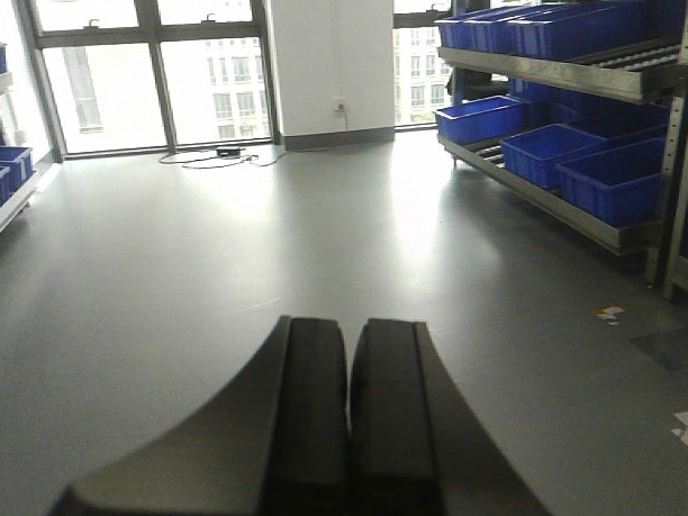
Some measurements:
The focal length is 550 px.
Work out whether the point at [485, 383] or the point at [461, 265] is the more distant one.
point at [461, 265]
Work out whether the point at [415, 351] or the point at [417, 233] is the more distant one.
point at [417, 233]
Work out whether the point at [570, 479] or the point at [477, 157] is the more distant one.
point at [477, 157]
Give the depth of the point at [83, 295] relative to the camera. In meters, please. Leave out the unit.
2.12
How far does the point at [485, 383] sit from the point at [461, 265] (meters)? Leave out the unit.
0.73
Can you estimate how far the point at [570, 479] is from the point at [83, 295] (meters)? Leave out the unit.
1.76
